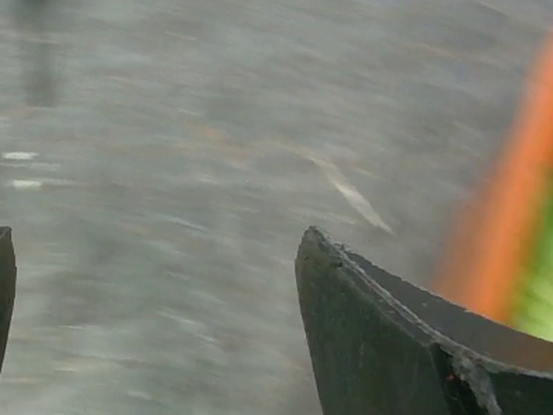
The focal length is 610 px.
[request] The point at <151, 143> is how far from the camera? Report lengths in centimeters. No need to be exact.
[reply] 42
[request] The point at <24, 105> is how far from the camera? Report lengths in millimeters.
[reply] 418
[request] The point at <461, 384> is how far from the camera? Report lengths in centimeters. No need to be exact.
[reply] 7
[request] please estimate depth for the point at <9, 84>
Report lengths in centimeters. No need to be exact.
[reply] 42
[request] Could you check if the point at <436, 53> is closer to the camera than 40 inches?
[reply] yes
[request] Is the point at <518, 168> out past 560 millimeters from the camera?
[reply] no
